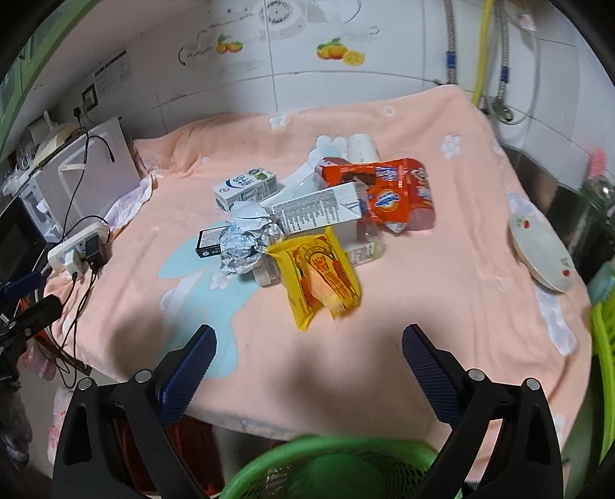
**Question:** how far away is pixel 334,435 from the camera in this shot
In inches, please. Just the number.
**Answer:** 7.1

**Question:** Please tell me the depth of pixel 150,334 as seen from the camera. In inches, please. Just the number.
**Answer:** 9.8

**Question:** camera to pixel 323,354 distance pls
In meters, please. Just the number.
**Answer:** 0.227

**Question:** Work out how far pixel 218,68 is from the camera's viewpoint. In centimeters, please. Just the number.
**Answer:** 37.7

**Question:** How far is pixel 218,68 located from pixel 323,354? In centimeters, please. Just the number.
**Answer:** 60.0

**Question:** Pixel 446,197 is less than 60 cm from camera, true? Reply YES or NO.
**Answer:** YES

